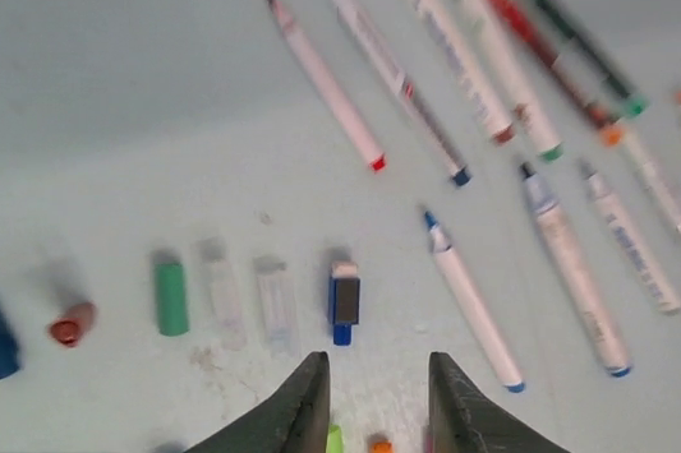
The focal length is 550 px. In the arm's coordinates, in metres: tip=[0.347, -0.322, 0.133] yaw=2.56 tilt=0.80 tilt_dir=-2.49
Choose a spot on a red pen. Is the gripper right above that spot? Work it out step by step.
Red pen: at (601, 118)
Going straight down, the gripper lands at: (301, 301)
Gap right in the image ≈ 0.161 m
Gap up in the image ≈ 0.092 m
Image right, in the arm's axes = (cos(yaw), sin(yaw)) = (cos(2.56), sin(2.56)) = (-0.836, 0.549)
Image up, in the arm's axes = (-sin(yaw), cos(yaw)) = (-0.549, -0.836)
Move = gap right × image right + gap up × image up = 0.161 × (-0.836, 0.549) + 0.092 × (-0.549, -0.836) = (-0.185, 0.011) m
Goal = tip + move = (0.347, -0.322) + (-0.185, 0.011) = (0.162, -0.311) m
Distance to move = √((-0.185)² + 0.011²) = 0.185 m
Lined up (within 0.02 m)? 0.185 ≥ 0.02, so no
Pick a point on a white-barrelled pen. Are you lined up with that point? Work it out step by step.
White-barrelled pen: at (446, 258)
Going straight down, the gripper lands at: (301, 301)
Gap right in the image ≈ 0.072 m
Gap up in the image ≈ 0.020 m
Image right, in the arm's axes = (cos(yaw), sin(yaw)) = (cos(2.56), sin(2.56)) = (-0.836, 0.549)
Image up, in the arm's axes = (-sin(yaw), cos(yaw)) = (-0.549, -0.836)
Move = gap right × image right + gap up × image up = 0.072 × (-0.836, 0.549) + 0.020 × (-0.549, -0.836) = (-0.071, 0.023) m
Goal = tip + move = (0.347, -0.322) + (-0.071, 0.023) = (0.276, -0.299) m
Distance to move = √((-0.071)² + 0.023²) = 0.075 m
Lined up (within 0.02 m)? 0.075 ≥ 0.02, so no
